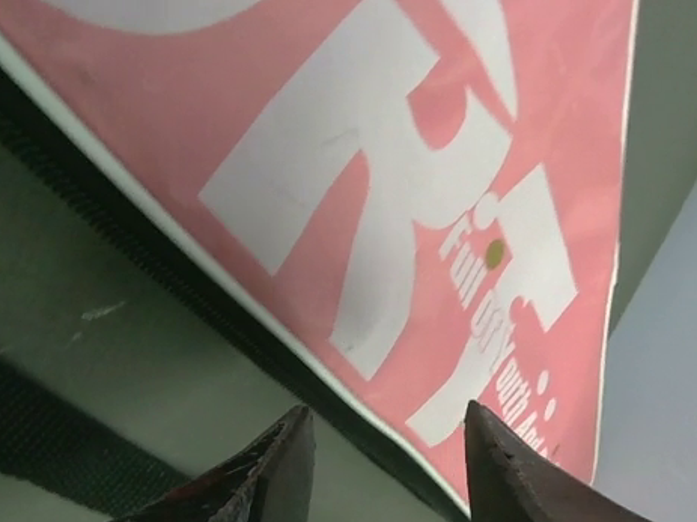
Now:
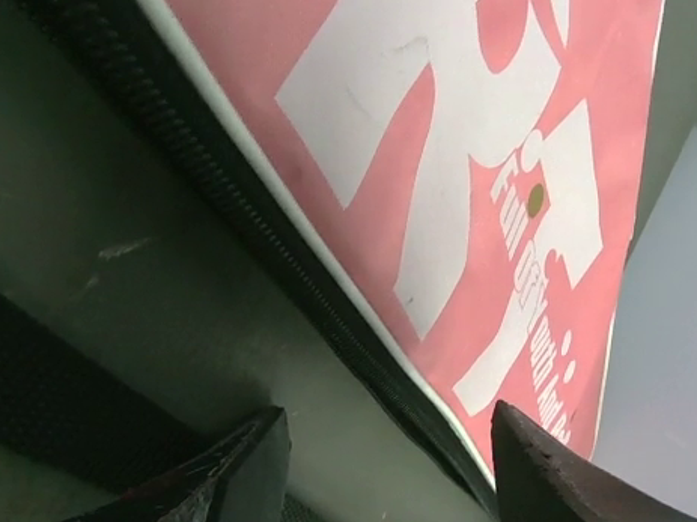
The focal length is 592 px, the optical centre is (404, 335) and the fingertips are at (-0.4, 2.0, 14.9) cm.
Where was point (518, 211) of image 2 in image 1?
[474, 264]
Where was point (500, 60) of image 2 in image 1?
[440, 139]
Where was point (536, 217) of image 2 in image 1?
[496, 269]
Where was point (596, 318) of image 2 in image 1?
[578, 358]
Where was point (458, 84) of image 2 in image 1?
[394, 164]
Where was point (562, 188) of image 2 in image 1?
[524, 242]
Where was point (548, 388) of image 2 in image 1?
[525, 425]
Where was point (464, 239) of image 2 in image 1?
[409, 294]
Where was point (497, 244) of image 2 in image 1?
[448, 295]
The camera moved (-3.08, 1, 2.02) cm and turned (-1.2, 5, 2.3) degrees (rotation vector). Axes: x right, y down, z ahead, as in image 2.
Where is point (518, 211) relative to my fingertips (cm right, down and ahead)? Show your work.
Same point in image 1: (474, 264)
Lens distortion: small
Without the rotation = (474, 264) rotated by (1.2, -5, -2.3) degrees = (419, 250)
Disparity in x = 419 - 518 = -99 px
Pixels from centre = 419 - 404 = 15 px
Depth = (focal length * move right - pixels from centre * move ahead) / disparity = (592 * (-3.08) - 15 * 2.02) / (-99) = (-1823.36 - 30.3) / (-99) = -1853.66 / (-99) = 18.7 cm
Right of the camera = (x - centre x) * depth / focal length = (518 - 404) * 18.7 / 592 = 3.6 cm
Down from the camera = (y - centre y) * depth / focal length = (211 - 335) * 18.7 / 592 = -3.9 cm
Offset = (right, down, depth) - fingertips = (3.6, -3.9, 18.7) - (-0.4, 2.0, 14.9) = (4.0, -5.9, 3.8) cm
Is that point where the fingertips would close? no
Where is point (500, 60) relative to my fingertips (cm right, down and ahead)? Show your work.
Same point in image 1: (440, 139)
Lens distortion: small
Without the rotation = (440, 139) rotated by (1.2, -5, -2.3) degrees = (380, 125)
Disparity in x = 380 - 500 = -120 px
Pixels from centre = 380 - 404 = -24 px
Depth = (focal length * move right - pixels from centre * move ahead) / disparity = (592 * (-3.08) - (-24) * 2.02) / (-120) = (-1823.36 - (-48.48)) / (-120) = -1774.88 / (-120) = 14.8 cm
Right of the camera = (x - centre x) * depth / focal length = (500 - 404) * 14.8 / 592 = 2.4 cm
Down from the camera = (y - centre y) * depth / focal length = (60 - 335) * 14.8 / 592 = -6.9 cm
Offset = (right, down, depth) - fingertips = (2.4, -6.9, 14.8) - (-0.4, 2.0, 14.9) = (2.8, -8.9, -0.1) cm
Is that point where the fingertips would close? no
